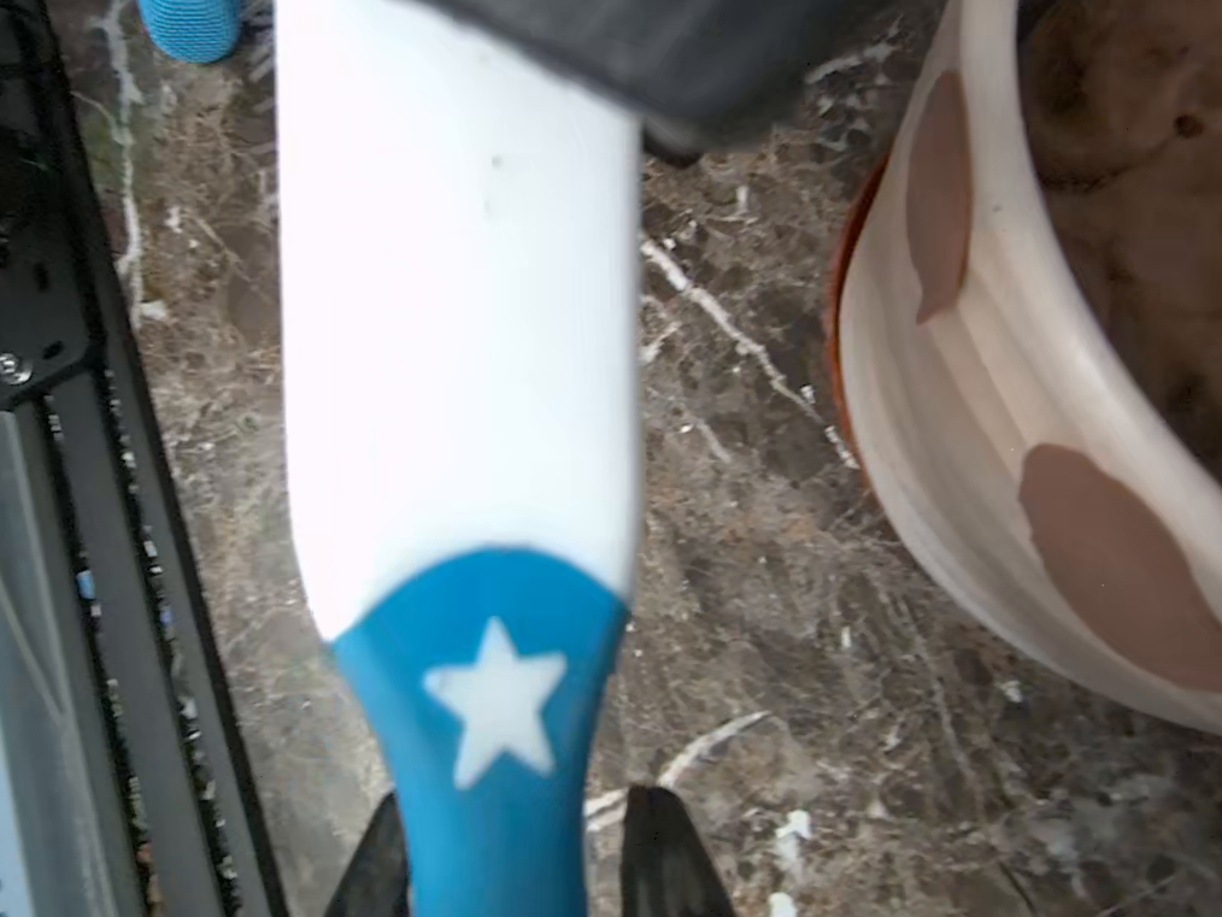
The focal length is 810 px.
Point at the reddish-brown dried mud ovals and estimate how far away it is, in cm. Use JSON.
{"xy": [1112, 566], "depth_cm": 13.3}
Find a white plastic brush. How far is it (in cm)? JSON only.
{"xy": [452, 313], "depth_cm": 6.8}
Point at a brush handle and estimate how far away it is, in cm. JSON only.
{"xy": [500, 876], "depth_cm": 6.7}
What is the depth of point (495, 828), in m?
0.07
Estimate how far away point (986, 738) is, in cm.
26.0
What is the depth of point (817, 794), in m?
0.27
